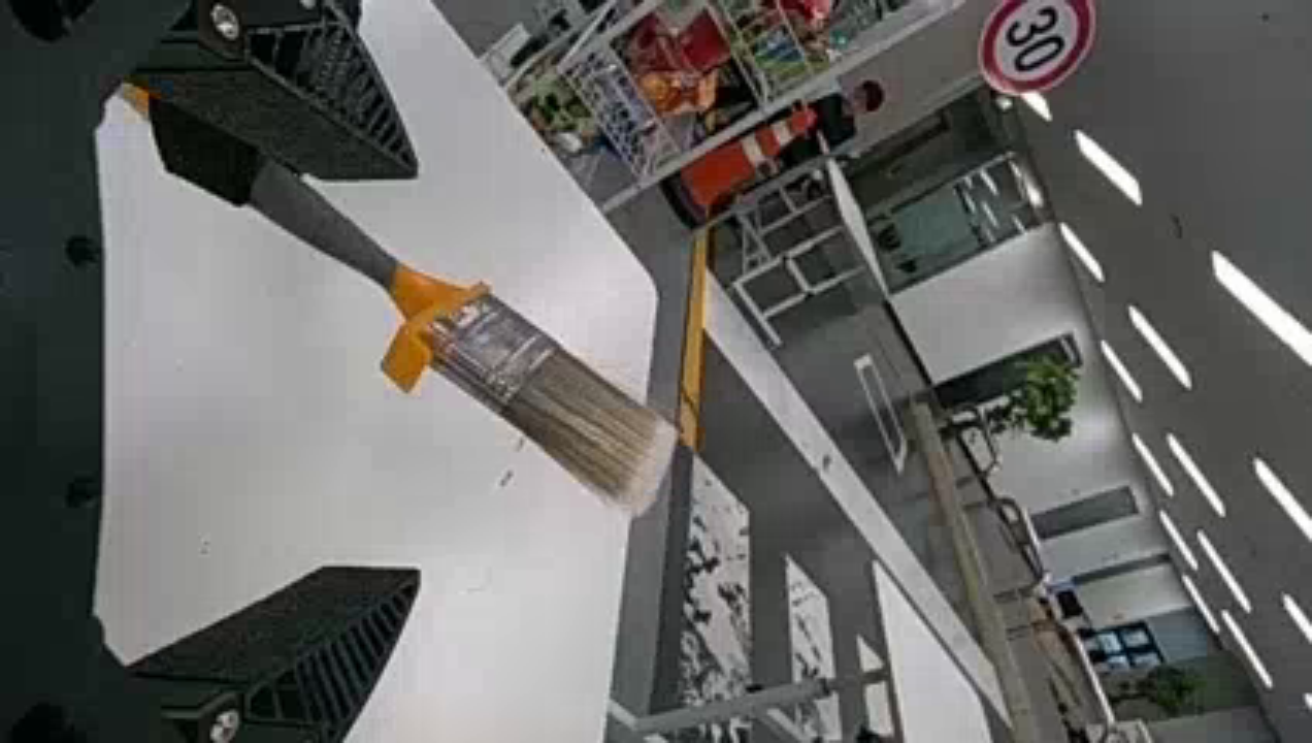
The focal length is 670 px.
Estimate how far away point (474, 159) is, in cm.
62.2
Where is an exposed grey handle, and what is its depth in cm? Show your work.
Pixel: (289, 202)
Endpoints: (259, 180), (390, 272)
Size in the image = sqrt((390 - 259)^2 + (272 - 180)^2) = 160 px
Physical size ≈ 5.3 cm
Distance from the camera = focal length * physical size / size in the image = 670 * 5.3 / 160 = 22.2 cm
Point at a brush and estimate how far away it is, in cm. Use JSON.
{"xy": [465, 335], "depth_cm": 22.5}
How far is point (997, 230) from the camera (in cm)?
772.9
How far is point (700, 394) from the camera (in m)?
2.818
